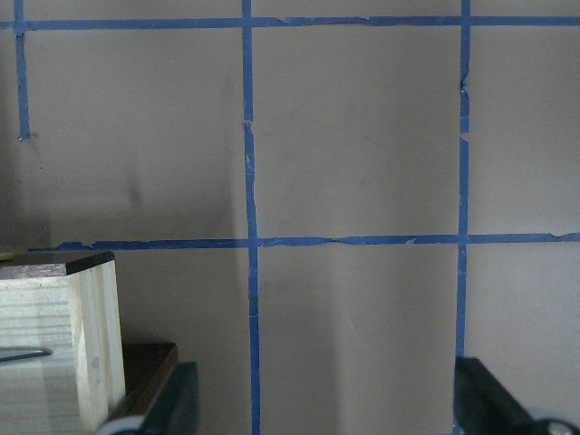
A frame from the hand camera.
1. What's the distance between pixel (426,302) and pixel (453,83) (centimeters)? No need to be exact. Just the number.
25
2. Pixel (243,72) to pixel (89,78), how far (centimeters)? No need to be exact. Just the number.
17
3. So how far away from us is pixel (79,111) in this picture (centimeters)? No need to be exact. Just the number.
46
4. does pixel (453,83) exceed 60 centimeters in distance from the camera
no
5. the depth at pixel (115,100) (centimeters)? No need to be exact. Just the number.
46
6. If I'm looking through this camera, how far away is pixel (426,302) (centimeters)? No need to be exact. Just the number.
48
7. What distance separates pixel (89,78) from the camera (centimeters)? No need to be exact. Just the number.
45
